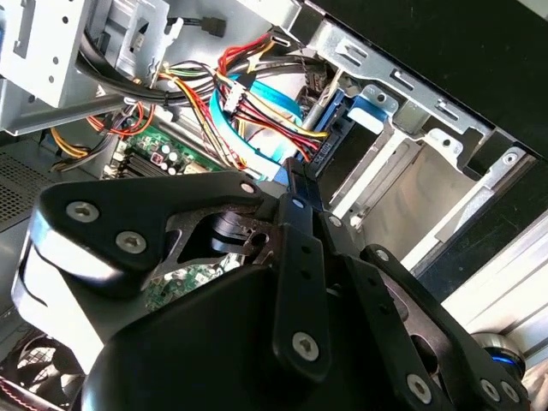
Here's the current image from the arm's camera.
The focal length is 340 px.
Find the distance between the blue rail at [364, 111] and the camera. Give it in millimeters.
149 millimeters
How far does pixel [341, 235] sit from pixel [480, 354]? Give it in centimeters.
5.4 centimeters
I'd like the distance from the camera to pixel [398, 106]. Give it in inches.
6.1 inches
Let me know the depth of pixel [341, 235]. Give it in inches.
4.9 inches
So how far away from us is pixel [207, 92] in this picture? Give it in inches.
10.2 inches
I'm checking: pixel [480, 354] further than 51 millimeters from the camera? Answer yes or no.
yes
